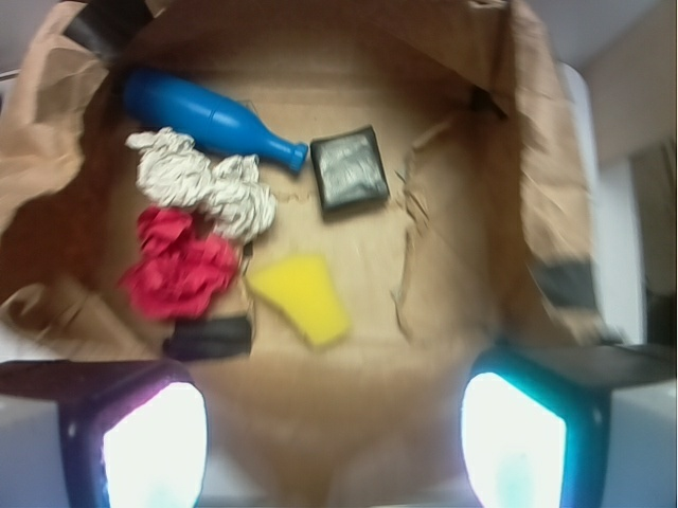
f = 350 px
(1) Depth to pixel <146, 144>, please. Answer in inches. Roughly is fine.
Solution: 7 in.
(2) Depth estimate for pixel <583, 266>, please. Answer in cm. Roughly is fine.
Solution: 12 cm.
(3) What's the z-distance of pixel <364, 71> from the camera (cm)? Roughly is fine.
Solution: 24 cm.
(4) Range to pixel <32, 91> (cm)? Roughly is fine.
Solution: 12 cm.
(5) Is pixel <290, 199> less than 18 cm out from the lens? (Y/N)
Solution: N.
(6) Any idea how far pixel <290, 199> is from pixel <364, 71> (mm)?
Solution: 104 mm.
